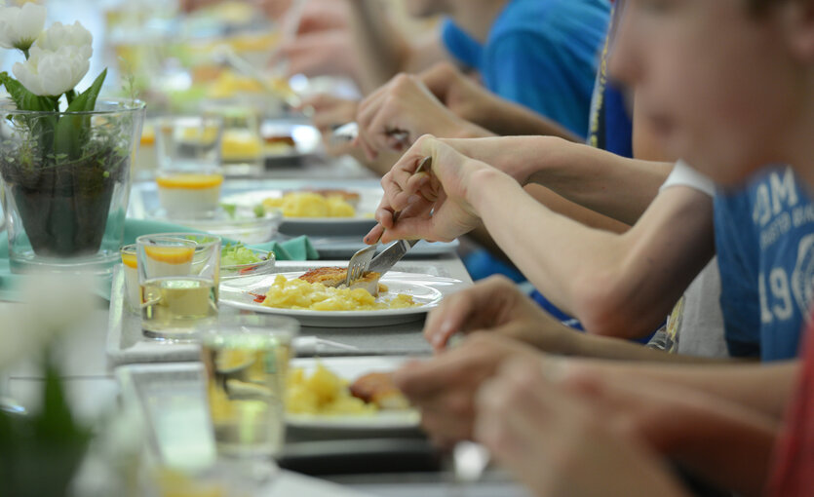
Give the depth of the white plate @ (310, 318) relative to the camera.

I'd say 1.59 m.

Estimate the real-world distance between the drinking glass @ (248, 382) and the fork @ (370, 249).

My estimate is 0.50 m.

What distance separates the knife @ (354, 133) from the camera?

It's roughly 2.40 m from the lens.

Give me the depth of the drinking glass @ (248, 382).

The camera is 1.28 m from the drinking glass @ (248, 382).

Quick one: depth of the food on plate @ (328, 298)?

It's 1.63 m away.

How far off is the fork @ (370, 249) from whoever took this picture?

The fork @ (370, 249) sits about 1.76 m away.

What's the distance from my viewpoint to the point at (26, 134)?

Somewhere near 1.77 m.

